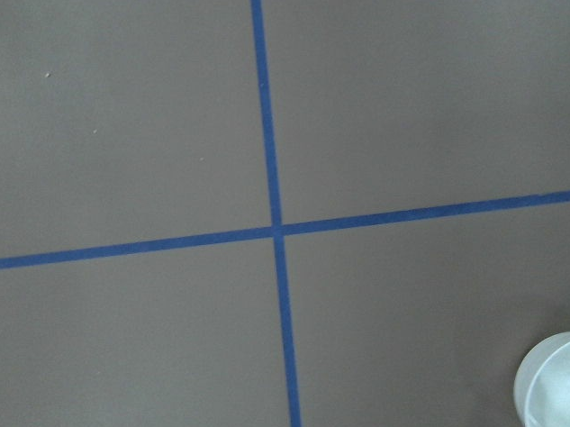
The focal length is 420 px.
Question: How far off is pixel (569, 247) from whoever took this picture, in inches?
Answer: 14.4

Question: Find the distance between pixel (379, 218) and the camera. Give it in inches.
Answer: 14.8

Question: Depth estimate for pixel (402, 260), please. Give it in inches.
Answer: 14.7

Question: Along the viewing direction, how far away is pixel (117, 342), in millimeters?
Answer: 387

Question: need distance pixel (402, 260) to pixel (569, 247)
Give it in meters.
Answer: 0.146

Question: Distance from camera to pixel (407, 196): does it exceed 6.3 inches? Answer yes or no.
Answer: yes

